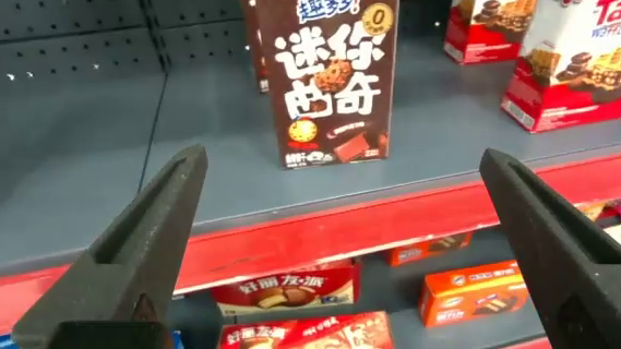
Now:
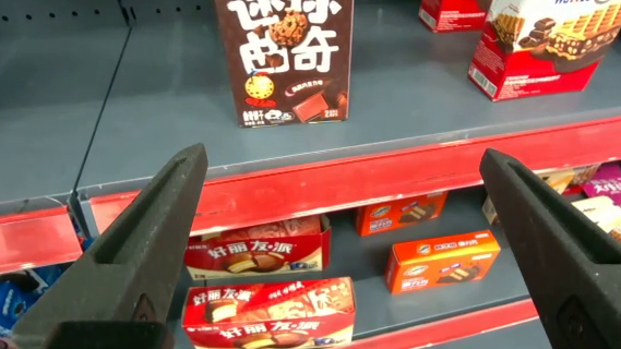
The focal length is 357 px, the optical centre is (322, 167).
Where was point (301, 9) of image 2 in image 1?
[345, 57]
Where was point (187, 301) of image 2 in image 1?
[221, 339]
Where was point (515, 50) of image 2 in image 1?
[552, 84]
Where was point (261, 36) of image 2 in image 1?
[306, 84]
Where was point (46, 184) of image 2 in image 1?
[100, 233]
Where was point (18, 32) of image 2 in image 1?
[64, 83]
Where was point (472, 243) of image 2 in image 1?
[508, 273]
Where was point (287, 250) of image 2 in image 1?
[318, 283]
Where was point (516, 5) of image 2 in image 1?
[552, 41]
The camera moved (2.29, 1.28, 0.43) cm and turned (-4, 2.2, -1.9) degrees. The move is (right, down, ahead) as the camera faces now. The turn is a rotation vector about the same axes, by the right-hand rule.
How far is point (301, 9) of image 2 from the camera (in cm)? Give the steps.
Match in image 1: (345, 57)
Lens distortion: small
With the camera's turn undone = (345, 57) rotated by (4, -2.2, 1.9) degrees = (336, 30)
Parallax in x = 336 - 301 = 35 px
Pixels from centre = 336 - 322 = 14 px
Depth = (focal length · move right - pixels from centre · move ahead) / parallax = (357 · 2.29 - 14 · 0.43) / 35 = (817.53 - 6.02) / 35 = 811.51 / 35 = 23.2 cm
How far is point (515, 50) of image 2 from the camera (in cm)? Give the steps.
Match in image 1: (552, 84)
Lens distortion: small
With the camera's turn undone = (552, 84) rotated by (4, -2.2, 1.9) degrees = (540, 67)
Parallax in x = 540 - 515 = 25 px
Pixels from centre = 540 - 322 = 218 px
Depth = (focal length · move right - pixels from centre · move ahead) / parallax = (357 · 2.29 - 218 · 0.43) / 25 = (817.53 - 93.74) / 25 = 723.79 / 25 = 29.0 cm
